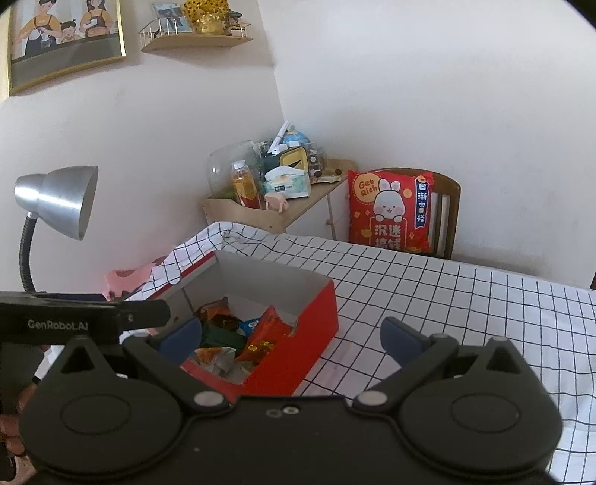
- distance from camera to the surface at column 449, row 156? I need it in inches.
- 36.9 in.
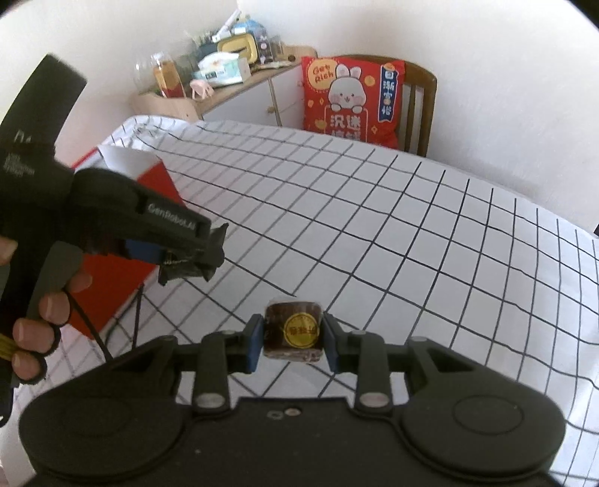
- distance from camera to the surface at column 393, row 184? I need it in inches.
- 13.4 in.
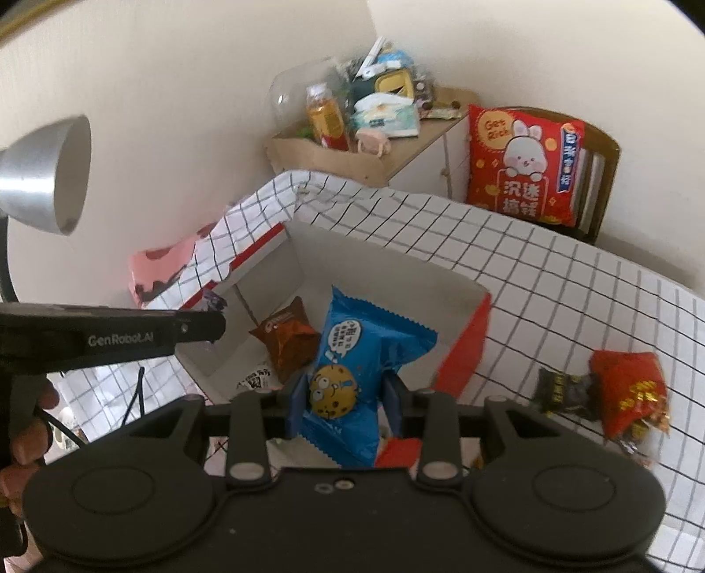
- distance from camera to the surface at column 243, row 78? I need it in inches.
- 24.3 in.
